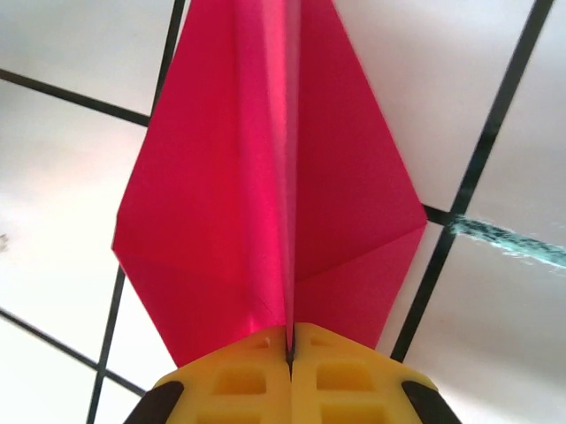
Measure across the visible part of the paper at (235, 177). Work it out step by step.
True size ≈ 8.0 cm
Endpoints: (126, 188), (401, 162)
Size in pixels = √((401 - 126)² + (188 - 162)²) = 276 px
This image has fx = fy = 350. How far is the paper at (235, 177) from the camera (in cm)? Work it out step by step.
Distance from the camera = focal length · true size / size in pixels = 350 · 8.0 / 276 = 10.1 cm
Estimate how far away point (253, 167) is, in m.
0.11
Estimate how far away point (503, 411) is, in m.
0.10
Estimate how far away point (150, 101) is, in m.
0.12
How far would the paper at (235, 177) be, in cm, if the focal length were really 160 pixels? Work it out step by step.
Distance from the camera = focal length · true size / size in pixels = 160 · 8.0 / 276 = 4.6 cm
